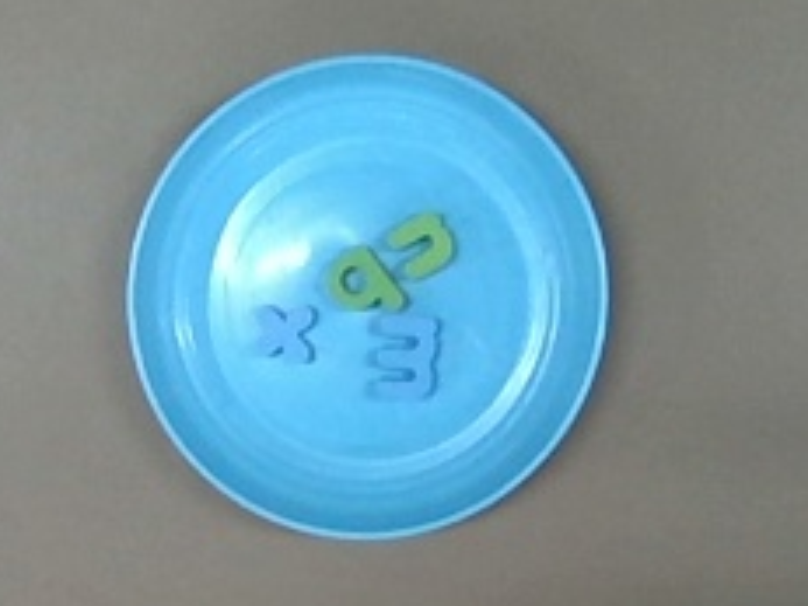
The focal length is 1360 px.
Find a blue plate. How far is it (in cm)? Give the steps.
Location: (369, 257)
Edges: (367, 57), (367, 537)
Size in the image = 537 - 57 = 480 px
True size ~ 19.8 cm
Distance = focal length * true size / size in the image = 1360 * 19.8 / 480 = 56.1 cm
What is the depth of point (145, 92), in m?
0.580
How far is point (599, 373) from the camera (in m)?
0.581
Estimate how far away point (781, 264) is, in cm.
56.6
